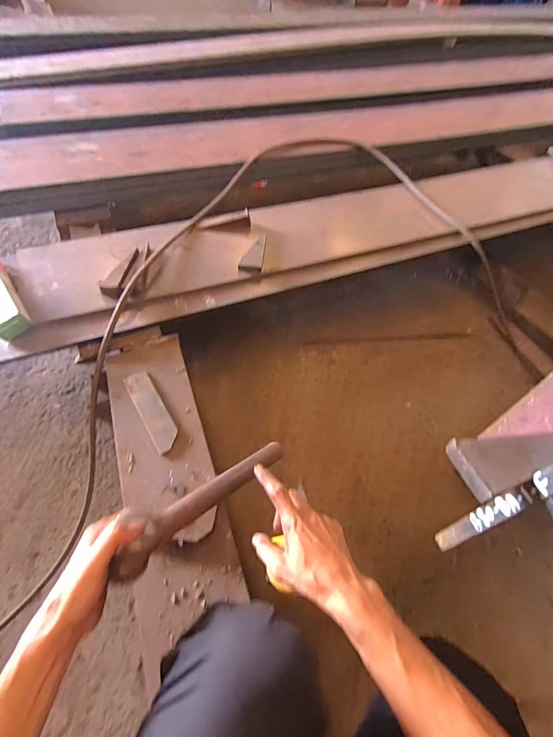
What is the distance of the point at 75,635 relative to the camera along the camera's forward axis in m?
0.35

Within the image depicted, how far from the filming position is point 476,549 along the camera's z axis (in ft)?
3.68

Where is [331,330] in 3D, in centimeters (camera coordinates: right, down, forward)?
(25.0, -17.4, 166.2)

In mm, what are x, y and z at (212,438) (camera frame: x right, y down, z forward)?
(-211, 229, 1196)

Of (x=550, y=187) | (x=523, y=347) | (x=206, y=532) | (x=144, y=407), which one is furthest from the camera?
(x=550, y=187)

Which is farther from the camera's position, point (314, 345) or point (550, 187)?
point (550, 187)

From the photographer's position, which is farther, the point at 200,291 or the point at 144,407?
the point at 200,291

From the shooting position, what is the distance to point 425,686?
1.098 ft

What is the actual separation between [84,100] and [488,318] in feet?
7.43

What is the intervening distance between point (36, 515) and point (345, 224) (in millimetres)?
1430

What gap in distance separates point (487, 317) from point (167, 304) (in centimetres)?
141.4

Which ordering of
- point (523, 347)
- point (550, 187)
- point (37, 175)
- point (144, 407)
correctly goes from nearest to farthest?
point (144, 407)
point (37, 175)
point (523, 347)
point (550, 187)

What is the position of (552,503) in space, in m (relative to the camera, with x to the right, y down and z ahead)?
(0.262, 0.128, 0.345)

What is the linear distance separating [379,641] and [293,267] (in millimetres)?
1063

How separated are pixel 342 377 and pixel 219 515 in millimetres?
885

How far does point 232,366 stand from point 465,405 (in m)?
0.90

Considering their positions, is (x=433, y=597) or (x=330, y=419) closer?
(x=433, y=597)

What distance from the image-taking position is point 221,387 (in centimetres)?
131.8

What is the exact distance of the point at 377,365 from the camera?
153.5cm

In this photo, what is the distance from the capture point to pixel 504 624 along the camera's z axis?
3.440ft

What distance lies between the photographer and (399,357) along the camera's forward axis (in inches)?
62.14

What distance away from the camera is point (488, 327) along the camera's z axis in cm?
162.9

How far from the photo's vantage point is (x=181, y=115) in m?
1.91
